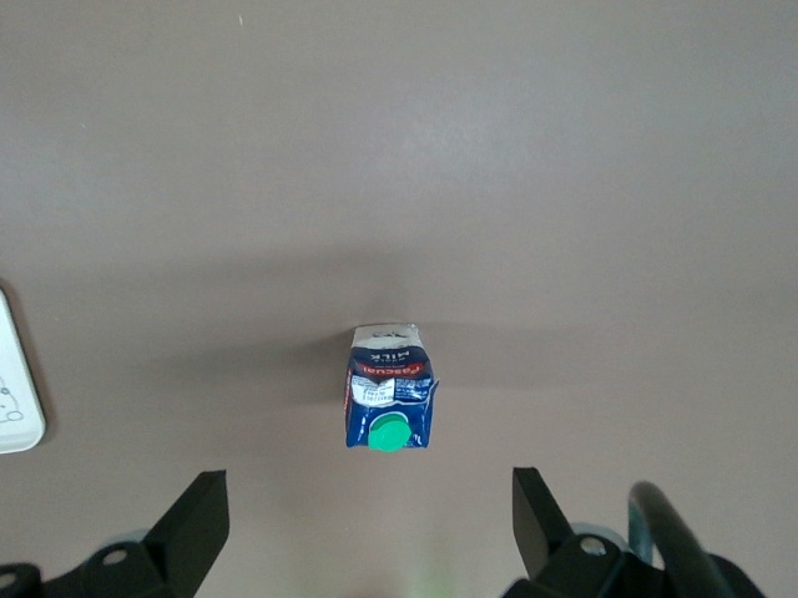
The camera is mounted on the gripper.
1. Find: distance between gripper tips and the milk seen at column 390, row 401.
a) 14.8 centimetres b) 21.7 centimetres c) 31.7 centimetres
b
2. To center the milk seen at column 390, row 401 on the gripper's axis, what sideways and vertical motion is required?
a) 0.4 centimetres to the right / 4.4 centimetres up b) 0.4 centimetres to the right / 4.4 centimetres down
b
